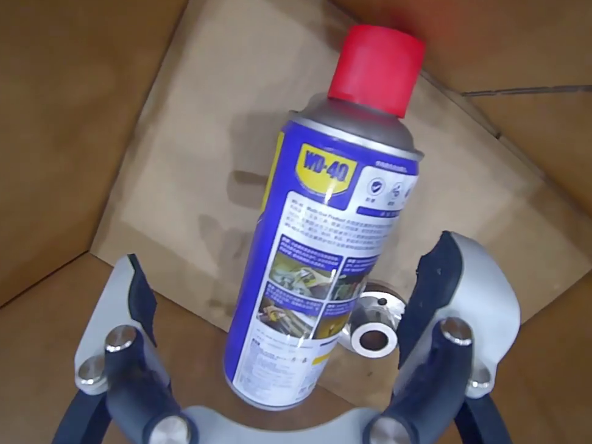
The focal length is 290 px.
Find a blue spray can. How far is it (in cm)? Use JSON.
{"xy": [327, 221], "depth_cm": 11.5}
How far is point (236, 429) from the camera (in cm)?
5.9
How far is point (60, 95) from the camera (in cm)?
10.9
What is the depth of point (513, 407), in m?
0.17
